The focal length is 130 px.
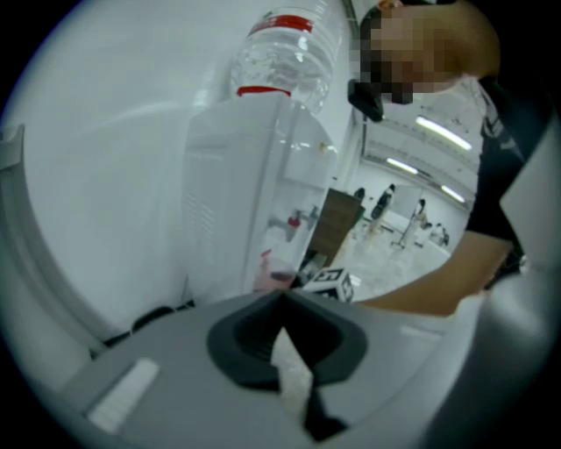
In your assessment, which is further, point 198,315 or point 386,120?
point 386,120

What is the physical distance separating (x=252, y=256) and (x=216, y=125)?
210 mm

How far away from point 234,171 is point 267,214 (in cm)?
7.2

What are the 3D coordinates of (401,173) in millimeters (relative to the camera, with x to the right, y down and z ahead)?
(4321, -1836, 3645)

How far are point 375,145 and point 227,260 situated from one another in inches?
206.30

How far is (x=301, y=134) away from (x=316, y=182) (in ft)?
0.425

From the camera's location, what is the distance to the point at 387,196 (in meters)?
2.977

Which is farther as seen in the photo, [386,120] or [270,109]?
[386,120]

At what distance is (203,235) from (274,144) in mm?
219

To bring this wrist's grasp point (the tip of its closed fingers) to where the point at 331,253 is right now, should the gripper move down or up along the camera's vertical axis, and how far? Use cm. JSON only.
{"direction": "down", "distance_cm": 19.5}

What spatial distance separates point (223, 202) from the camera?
186 mm

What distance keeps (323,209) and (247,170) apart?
0.966 m

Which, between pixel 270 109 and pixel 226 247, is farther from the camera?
pixel 226 247

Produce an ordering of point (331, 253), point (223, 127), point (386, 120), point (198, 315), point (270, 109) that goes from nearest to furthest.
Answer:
point (198, 315) < point (270, 109) < point (223, 127) < point (331, 253) < point (386, 120)

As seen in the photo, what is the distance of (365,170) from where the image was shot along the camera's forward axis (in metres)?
4.464

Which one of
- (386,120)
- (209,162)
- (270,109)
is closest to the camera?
(270,109)

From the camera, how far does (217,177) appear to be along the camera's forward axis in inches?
7.25

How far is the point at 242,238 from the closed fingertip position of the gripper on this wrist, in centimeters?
9.6

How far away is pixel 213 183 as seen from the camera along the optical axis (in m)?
0.194

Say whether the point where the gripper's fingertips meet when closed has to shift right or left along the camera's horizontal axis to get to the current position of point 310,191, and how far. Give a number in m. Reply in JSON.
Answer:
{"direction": "right", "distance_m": 0.052}

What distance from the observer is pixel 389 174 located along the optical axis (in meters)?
3.998

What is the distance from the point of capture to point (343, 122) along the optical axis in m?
1.289

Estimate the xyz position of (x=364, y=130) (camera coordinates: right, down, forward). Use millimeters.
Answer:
(2220, -2520, 2771)

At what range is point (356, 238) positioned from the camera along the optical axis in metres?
2.490

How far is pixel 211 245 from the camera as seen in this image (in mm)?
232

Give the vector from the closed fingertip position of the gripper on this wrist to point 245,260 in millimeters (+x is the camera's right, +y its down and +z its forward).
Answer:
(-59, -2, 71)

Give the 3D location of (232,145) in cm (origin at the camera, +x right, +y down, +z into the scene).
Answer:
(-6.5, -10.5, 15.5)
